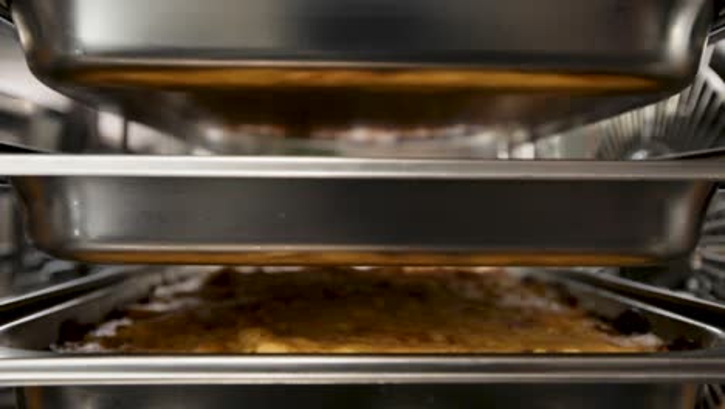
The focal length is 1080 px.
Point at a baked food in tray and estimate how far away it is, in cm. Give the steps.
Position in the image: (358, 315)
Endpoints: (56, 347), (656, 338)
Size in the image = √((656 − 56)² + (347 − 338)²) = 600 px
Real size ≈ 28.0 cm
Depth = focal length × real size / size in the image = 1080 × 28.0 / 600 = 50.4 cm
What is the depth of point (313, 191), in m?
0.39
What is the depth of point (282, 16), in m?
0.38
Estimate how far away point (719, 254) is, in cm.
51.9
